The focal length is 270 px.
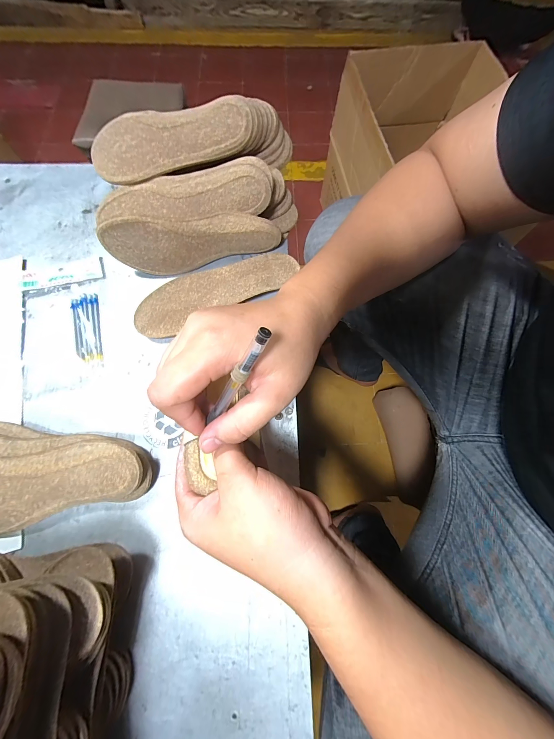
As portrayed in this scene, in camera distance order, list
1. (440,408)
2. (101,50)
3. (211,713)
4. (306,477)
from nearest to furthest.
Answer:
(211,713), (440,408), (306,477), (101,50)

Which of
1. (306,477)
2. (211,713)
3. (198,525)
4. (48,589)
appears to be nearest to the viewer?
(198,525)

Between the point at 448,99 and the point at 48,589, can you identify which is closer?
the point at 48,589

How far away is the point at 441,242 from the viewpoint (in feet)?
0.883

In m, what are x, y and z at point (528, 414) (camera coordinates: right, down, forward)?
(0.248, 0.043, 0.261)

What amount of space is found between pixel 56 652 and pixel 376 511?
0.625m

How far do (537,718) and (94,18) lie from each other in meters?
2.420

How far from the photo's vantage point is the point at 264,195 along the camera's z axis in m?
0.350

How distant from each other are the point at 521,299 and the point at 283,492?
0.382 meters

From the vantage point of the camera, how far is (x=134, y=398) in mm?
367

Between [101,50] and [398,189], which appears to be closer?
[398,189]

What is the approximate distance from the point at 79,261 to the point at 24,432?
254mm

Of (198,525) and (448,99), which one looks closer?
(198,525)

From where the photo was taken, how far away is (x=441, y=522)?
0.349 m

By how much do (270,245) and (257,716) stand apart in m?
0.537

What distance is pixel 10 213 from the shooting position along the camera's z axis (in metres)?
0.453

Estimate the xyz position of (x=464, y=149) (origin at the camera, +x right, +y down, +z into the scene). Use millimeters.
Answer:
(171, -200, 229)

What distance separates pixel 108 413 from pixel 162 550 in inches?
6.86

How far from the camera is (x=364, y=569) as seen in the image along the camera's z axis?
0.202 m

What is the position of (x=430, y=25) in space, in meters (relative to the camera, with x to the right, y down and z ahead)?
(0.838, -1.877, 1.346)

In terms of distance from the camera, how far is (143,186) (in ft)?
1.180

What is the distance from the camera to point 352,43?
54.13 inches

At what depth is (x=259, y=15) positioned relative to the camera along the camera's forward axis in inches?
50.47
